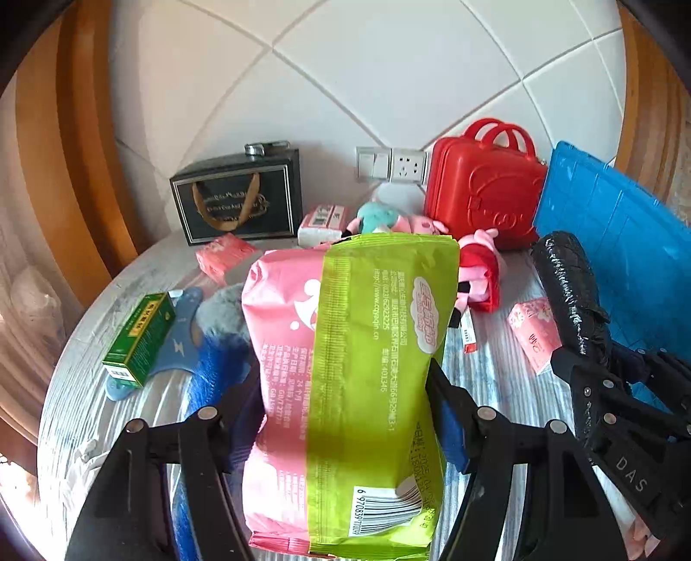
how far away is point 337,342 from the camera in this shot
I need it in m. 0.085 m.
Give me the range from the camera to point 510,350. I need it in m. 0.344 m.
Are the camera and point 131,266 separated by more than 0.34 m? Yes.
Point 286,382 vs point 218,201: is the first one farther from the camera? No.
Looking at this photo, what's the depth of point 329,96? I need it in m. 0.447 m.
